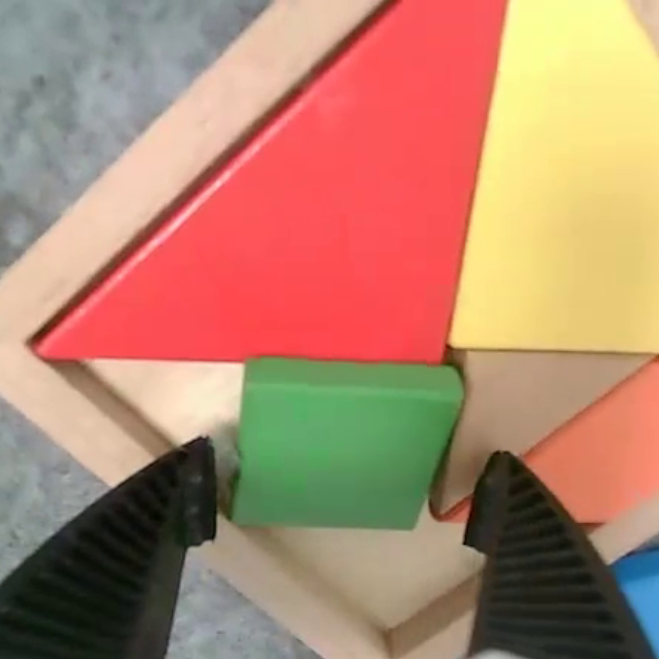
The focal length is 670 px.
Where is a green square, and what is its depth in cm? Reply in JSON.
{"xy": [347, 440], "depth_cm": 11.7}
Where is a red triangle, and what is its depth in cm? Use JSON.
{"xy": [335, 222], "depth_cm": 10.7}
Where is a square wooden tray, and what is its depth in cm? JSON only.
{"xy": [68, 409], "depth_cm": 11.9}
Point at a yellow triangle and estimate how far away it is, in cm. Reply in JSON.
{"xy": [587, 206], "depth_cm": 10.8}
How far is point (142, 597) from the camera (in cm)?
9.2
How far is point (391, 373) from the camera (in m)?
0.115
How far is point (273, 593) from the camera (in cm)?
13.6
